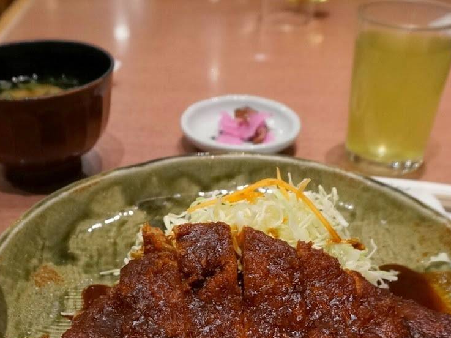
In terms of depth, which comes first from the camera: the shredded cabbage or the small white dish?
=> the shredded cabbage
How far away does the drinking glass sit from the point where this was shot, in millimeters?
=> roughly 409 mm
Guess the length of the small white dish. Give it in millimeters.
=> roughly 82 mm
